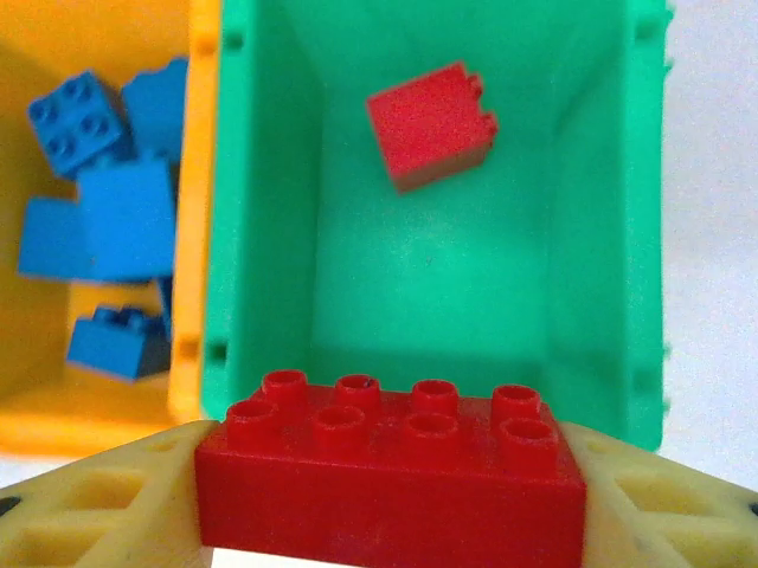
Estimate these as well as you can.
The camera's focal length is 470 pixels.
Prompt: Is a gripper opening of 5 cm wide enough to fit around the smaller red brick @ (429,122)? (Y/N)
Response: Y

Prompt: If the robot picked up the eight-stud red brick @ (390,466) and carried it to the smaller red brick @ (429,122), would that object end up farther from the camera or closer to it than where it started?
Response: farther

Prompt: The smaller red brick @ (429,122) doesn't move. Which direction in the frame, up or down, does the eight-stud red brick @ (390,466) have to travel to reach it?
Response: up

